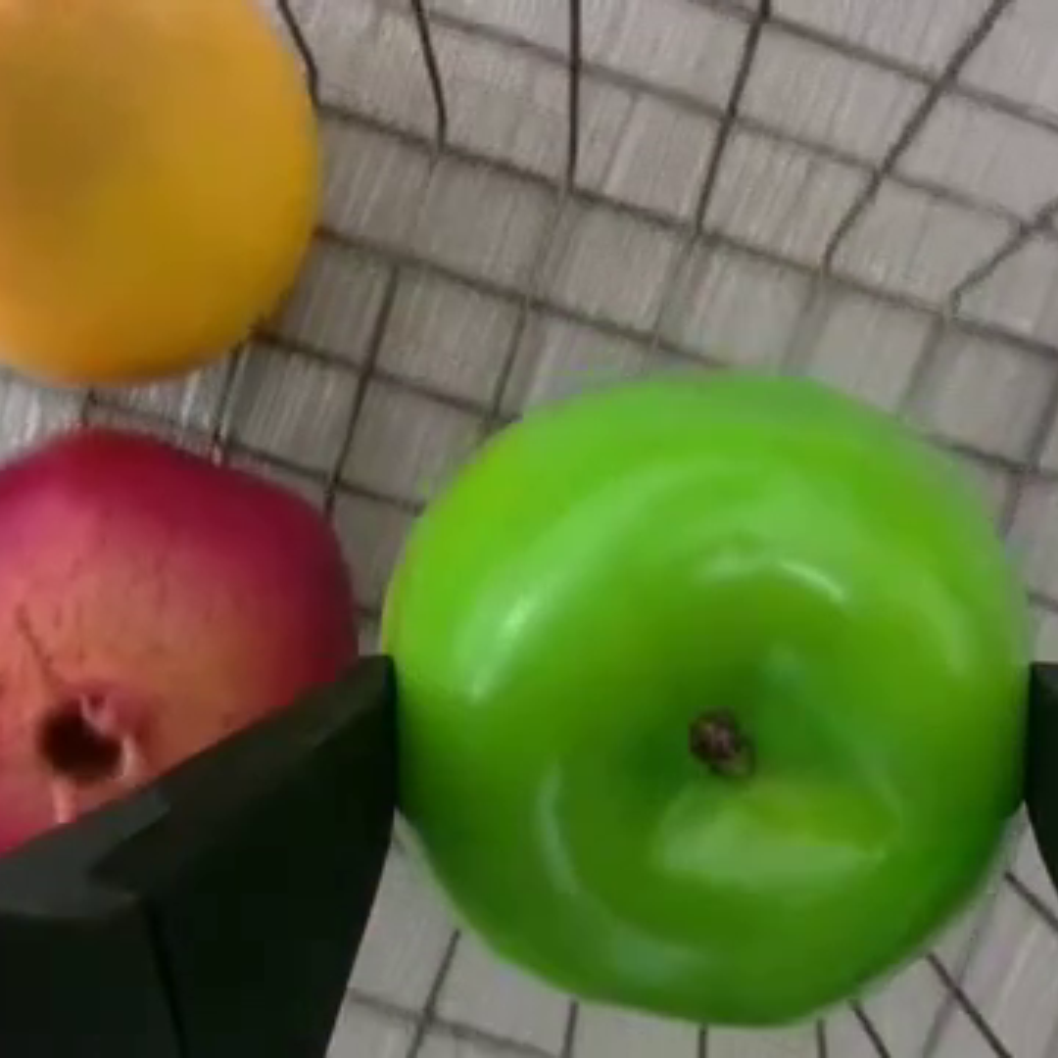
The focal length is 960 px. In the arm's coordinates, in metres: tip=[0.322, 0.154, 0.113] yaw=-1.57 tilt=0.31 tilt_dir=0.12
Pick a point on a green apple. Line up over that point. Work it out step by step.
Green apple: pixel (706, 692)
Where the gripper would land: (714, 703)
Gap right in the image ≈ -0.001 m
Gap up in the image ≈ 0.004 m
Image right, in the arm's axes = (cos(yaw), sin(yaw)) = (cos(-1.57), sin(-1.57)) = (0.001, -1.000)
Image up, in the arm's axes = (-sin(yaw), cos(yaw)) = (1.000, 0.001)
Move = gap right × image right + gap up × image up = -0.001 × (0.001, -1.000) + 0.004 × (1.000, 0.001) = (0.004, 0.001) m
Goal = tip + move = (0.322, 0.154) + (0.004, 0.001) = (0.326, 0.155) m
Length of the move = √(0.004² + 0.001²) = 0.004 m
Lined up already (within 0.02 m)? 0.004 < 0.02, so yes
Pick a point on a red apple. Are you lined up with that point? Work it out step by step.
Red apple: pixel (74, 633)
Where the gripper would land: (714, 703)
Gap right in the image ≈ -0.088 m
Gap up in the image ≈ 0.005 m
Image right, in the arm's axes = (cos(yaw), sin(yaw)) = (cos(-1.57), sin(-1.57)) = (0.001, -1.000)
Image up, in the arm's axes = (-sin(yaw), cos(yaw)) = (1.000, 0.001)
Move = gap right × image right + gap up × image up = -0.088 × (0.001, -1.000) + 0.005 × (1.000, 0.001) = (0.005, 0.088) m
Goal = tip + move = (0.322, 0.154) + (0.005, 0.088) = (0.327, 0.242) m
Length of the move = √(0.005² + 0.088²) = 0.088 m
Lined up (within 0.02 m)? 0.088 ≥ 0.02, so no
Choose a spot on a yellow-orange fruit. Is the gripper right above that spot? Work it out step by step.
Yellow-orange fruit: pixel (74, 180)
Where the gripper would land: (714, 703)
Gap right in the image ≈ -0.088 m
Gap up in the image ≈ 0.069 m
Image right, in the arm's axes = (cos(yaw), sin(yaw)) = (cos(-1.57), sin(-1.57)) = (0.001, -1.000)
Image up, in the arm's axes = (-sin(yaw), cos(yaw)) = (1.000, 0.001)
Move = gap right × image right + gap up × image up = -0.088 × (0.001, -1.000) + 0.069 × (1.000, 0.001) = (0.069, 0.088) m
Goal = tip + move = (0.322, 0.154) + (0.069, 0.088) = (0.391, 0.242) m
Length of the move = √(0.069² + 0.088²) = 0.112 m
Lined up (within 0.02 m)? 0.112 ≥ 0.02, so no
